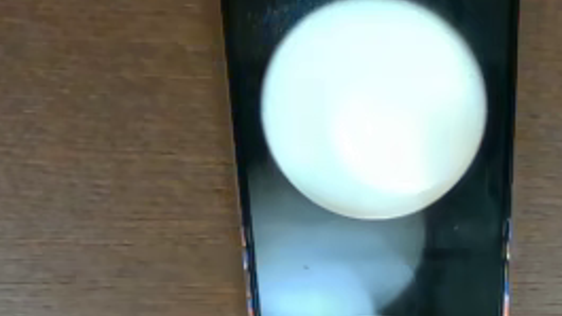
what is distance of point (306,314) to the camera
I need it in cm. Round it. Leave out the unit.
19
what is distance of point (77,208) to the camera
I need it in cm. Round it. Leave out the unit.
20
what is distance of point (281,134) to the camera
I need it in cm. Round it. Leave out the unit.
18
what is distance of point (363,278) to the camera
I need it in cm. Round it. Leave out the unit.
19
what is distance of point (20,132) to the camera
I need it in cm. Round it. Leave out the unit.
19
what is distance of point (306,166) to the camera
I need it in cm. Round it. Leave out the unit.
18
